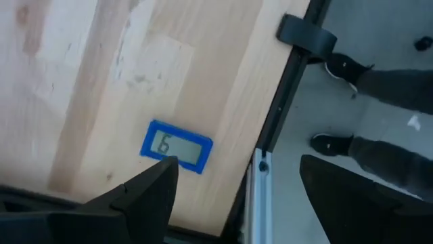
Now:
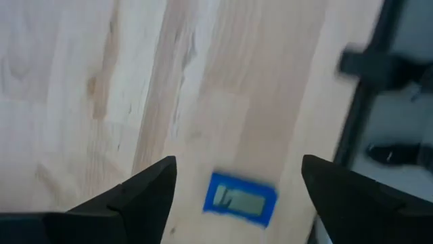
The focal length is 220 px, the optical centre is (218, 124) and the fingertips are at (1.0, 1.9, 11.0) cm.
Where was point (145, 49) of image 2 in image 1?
out of view
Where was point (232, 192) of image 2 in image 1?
[170, 140]
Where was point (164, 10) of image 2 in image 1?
out of view
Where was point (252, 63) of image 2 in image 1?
[200, 14]
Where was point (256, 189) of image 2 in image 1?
[193, 139]
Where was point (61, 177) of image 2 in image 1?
out of view
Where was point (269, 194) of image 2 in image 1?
[205, 145]
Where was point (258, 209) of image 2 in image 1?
[193, 159]
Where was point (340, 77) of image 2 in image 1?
[278, 43]
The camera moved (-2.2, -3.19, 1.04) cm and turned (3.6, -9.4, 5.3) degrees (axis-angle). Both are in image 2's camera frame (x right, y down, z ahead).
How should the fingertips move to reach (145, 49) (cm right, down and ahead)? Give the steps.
In image 1: out of view, so can't triangulate
Depth by eye ≈ 20.0 cm
Right of the camera = (x − centre x) × depth / focal length = (145 − 218) × 20.0 / 220 = -6.6 cm
Down from the camera = (y − centre y) × depth / focal length = (49 − 124) × 20.0 / 220 = -6.8 cm
From the fingertips = (right, down, depth) − fingertips = (-6.6, -6.8, 20.0) − (1.0, 1.9, 11.0) = (-7.6, -8.7, 9.0) cm
Would the fingertips close on that exact spot? no
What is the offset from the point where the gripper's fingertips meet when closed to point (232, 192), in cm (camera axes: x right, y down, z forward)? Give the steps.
In image 1: (170, 140)
Lens distortion: small
Corrected for the turn = (170, 140) rotated by (-3.6, 9.4, -5.3) degrees = (209, 156)
Disparity in y = 156 − 192 = -36 px
Pixels from centre = 156 − 124 = 32 px
Depth = (focal length × move down − pixels from centre × move ahead) / disparity = (220 × (-3.19) − 32 × 1.04) / (-36) = (-701.8 − 33.28) / (-36) = -735.08 / (-36) = 20.4 cm
Right of the camera = (x − centre x) × depth / focal length = (232 − 218) × 20.4 / 220 = 1.3 cm
Down from the camera = (y − centre y) × depth / focal length = (192 − 124) × 20.4 / 220 = 6.3 cm
From the fingertips = (right, down, depth) − fingertips = (1.3, 6.3, 20.4) − (1.0, 1.9, 11.0) = (0.3, 4.4, 9.4) cm
Would the fingertips close on that exact spot? no
